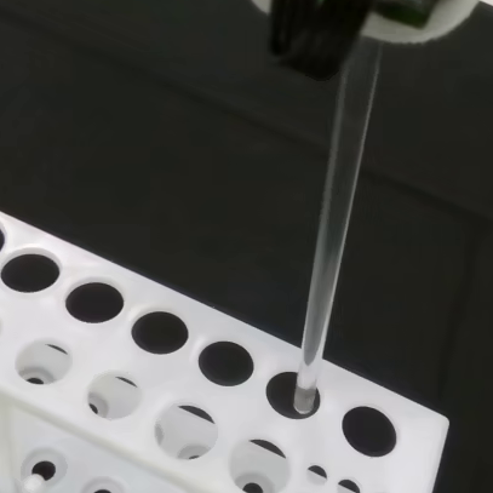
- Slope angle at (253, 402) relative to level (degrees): 5
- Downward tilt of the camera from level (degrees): 46
